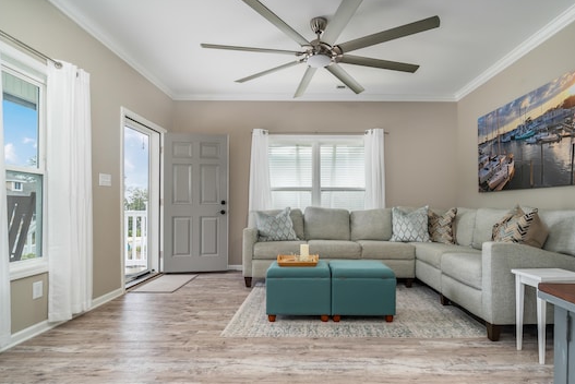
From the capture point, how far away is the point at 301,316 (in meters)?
2.62

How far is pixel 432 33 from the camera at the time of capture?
2903 millimetres

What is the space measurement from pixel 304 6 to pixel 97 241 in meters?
2.96

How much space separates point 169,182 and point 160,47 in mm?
1814

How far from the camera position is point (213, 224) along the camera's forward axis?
4.54 metres

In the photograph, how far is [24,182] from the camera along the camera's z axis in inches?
98.3

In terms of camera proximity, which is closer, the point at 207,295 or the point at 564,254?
the point at 564,254

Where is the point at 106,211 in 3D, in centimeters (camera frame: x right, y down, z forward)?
(-186, 21, 325)

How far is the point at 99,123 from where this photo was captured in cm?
317

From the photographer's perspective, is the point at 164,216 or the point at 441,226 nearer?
the point at 441,226

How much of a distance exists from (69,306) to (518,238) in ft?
12.1

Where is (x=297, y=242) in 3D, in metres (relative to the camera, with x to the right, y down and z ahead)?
(0.14, 0.66, 3.78)

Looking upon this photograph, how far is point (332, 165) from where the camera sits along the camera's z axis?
4742 mm

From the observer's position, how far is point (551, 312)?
1.93m

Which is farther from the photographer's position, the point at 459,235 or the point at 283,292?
the point at 459,235

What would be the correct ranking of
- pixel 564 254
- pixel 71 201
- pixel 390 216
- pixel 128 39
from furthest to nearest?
1. pixel 390 216
2. pixel 128 39
3. pixel 71 201
4. pixel 564 254

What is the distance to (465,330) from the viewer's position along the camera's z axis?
222 cm

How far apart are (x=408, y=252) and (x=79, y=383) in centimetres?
328

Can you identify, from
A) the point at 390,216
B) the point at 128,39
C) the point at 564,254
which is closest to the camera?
the point at 564,254

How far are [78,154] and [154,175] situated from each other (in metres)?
1.80

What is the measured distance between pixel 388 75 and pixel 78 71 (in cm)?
340

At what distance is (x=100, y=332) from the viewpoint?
2404 millimetres

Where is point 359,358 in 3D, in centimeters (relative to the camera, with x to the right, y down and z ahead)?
(48, 109, 185)
